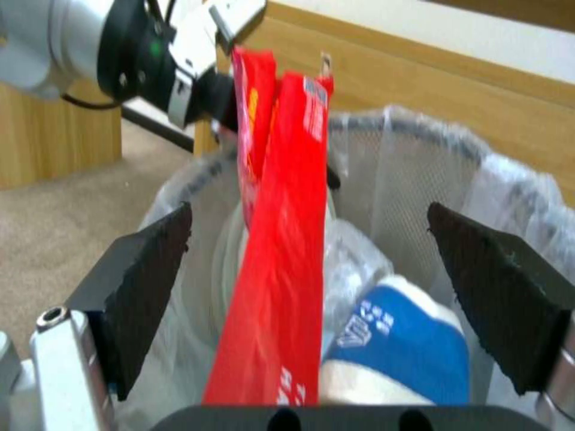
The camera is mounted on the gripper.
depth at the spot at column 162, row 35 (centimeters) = 22.4
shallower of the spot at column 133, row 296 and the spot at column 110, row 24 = spot at column 133, row 296
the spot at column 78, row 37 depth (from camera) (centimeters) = 21.1
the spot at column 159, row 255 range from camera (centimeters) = 9.7
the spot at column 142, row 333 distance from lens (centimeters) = 8.6
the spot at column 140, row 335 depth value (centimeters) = 8.5
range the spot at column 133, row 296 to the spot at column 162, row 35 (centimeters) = 19.5
